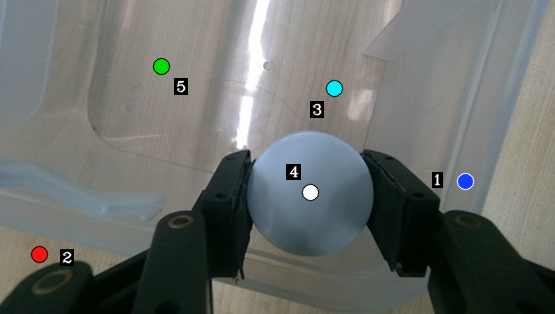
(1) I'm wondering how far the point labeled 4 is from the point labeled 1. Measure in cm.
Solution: 14.0 cm
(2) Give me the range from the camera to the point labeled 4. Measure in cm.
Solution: 8.0 cm
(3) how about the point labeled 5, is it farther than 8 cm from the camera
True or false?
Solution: True
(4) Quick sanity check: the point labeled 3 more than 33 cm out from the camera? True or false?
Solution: False
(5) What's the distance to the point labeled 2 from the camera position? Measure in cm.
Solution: 19.0 cm
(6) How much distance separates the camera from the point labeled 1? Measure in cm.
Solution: 17.3 cm
